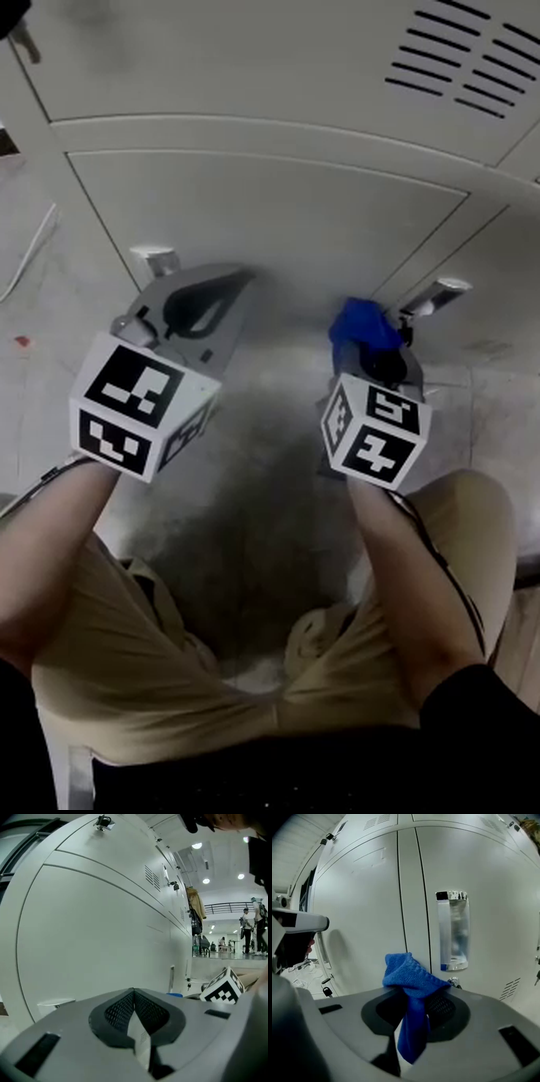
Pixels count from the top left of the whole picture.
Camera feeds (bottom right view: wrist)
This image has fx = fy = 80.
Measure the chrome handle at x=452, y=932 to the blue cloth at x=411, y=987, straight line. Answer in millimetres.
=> 82 millimetres
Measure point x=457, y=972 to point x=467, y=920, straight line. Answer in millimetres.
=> 76 millimetres
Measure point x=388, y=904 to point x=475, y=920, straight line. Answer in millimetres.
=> 116 millimetres
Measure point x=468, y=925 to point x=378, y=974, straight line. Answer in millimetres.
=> 156 millimetres
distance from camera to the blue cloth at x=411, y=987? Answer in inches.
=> 3.2 inches
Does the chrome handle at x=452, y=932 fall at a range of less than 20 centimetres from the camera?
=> Yes
